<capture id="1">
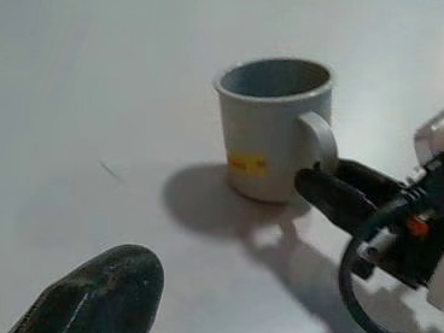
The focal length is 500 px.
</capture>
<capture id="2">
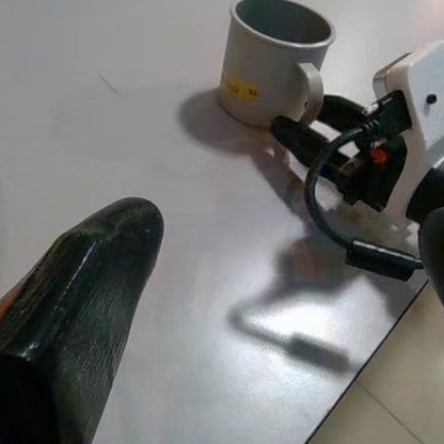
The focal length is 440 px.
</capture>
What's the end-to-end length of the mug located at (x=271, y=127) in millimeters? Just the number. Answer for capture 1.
103
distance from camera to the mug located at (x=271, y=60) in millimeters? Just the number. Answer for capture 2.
311
